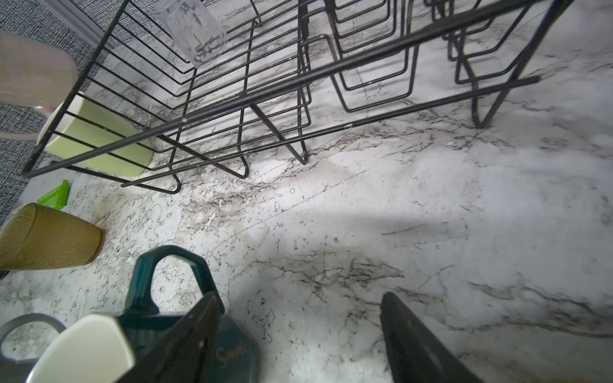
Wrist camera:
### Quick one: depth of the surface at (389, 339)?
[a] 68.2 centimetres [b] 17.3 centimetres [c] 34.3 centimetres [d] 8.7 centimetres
[d] 8.7 centimetres

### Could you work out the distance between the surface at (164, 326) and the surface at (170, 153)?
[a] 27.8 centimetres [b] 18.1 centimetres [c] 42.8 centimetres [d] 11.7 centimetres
[a] 27.8 centimetres

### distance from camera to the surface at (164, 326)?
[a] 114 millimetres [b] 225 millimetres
[a] 114 millimetres

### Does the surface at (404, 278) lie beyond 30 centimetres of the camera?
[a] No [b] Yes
[a] No

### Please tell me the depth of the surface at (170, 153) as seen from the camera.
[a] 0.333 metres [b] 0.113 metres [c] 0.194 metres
[a] 0.333 metres

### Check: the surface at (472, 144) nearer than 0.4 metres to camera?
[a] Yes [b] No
[a] Yes

